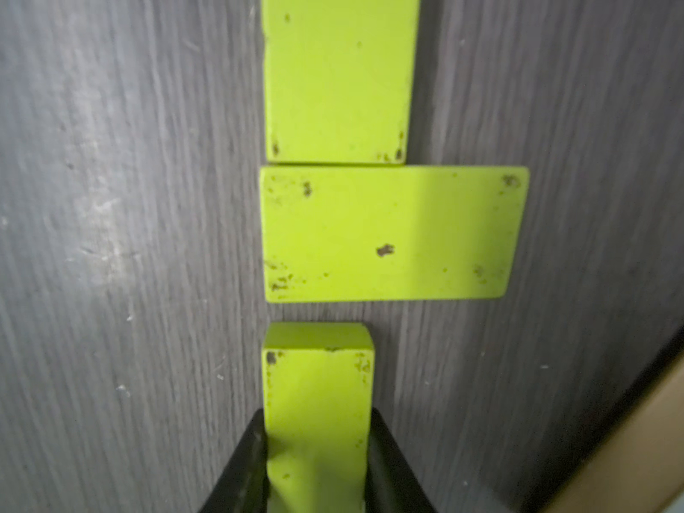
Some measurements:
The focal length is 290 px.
[request] Okay, the lime green block at 319,390 versus the surface at 477,376: which one's closer to the camera?
[reply] the lime green block at 319,390
[request] Give me the range from the camera to the surface at 635,16.
[reply] 2.9 inches
[request] At what distance from the camera does the surface at 569,148 appear?
[reply] 3.1 inches
[request] What is the distance between the camera and the surface at 530,206?
[reply] 3.3 inches
[request] So how far away from us is the surface at 560,160 in this picture?
[reply] 3.2 inches
[request] Need depth of the surface at 573,409 from the camera.
[reply] 4.1 inches
[request] camera to the surface at 199,351 distance pls
[reply] 3.3 inches
